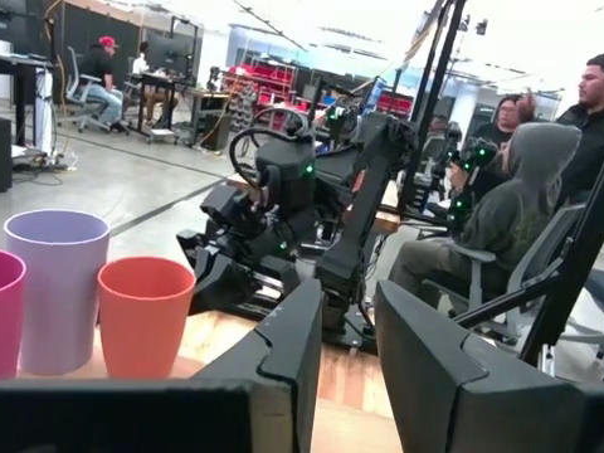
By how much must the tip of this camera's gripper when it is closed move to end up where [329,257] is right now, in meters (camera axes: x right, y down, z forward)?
(0.034, 0.035, 0.612)

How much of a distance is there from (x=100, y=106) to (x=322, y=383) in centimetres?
572.2

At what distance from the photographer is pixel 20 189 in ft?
11.368

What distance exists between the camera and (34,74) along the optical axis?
374.6cm

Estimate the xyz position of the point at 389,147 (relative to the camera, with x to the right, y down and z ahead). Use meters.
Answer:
(0.135, -0.121, 0.624)

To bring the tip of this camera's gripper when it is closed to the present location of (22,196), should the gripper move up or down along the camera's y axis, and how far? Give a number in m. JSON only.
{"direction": "up", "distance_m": 0.255}

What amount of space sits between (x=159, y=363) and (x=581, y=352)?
10.064 ft

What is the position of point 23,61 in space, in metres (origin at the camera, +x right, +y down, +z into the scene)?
(-2.444, -1.452, 3.646)

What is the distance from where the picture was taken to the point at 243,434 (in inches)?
1.39

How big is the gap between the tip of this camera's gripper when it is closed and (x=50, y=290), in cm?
30.6

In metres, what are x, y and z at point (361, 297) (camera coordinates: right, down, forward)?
(0.112, 0.133, 0.758)

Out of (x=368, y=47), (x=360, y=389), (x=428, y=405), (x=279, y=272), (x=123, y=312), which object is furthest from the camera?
(x=368, y=47)

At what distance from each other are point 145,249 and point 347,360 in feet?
8.153

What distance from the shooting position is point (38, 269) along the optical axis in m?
0.319

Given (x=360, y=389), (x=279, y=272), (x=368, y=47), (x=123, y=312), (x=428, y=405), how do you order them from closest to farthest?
(x=428, y=405) < (x=123, y=312) < (x=279, y=272) < (x=360, y=389) < (x=368, y=47)

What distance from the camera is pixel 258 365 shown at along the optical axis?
2.46 inches

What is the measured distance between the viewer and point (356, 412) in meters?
0.397

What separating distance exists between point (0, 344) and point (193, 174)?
493.2cm

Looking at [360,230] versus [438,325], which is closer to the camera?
[438,325]

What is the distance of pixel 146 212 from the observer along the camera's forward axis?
3548 mm

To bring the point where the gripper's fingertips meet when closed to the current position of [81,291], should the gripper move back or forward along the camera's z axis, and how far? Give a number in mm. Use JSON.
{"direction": "forward", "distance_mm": 233}

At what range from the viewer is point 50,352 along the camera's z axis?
351 millimetres

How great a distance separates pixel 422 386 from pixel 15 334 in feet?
0.965

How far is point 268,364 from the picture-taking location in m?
0.063

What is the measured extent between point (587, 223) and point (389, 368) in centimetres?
68.0

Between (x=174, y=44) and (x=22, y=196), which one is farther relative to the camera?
(x=174, y=44)

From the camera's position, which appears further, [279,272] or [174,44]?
[174,44]
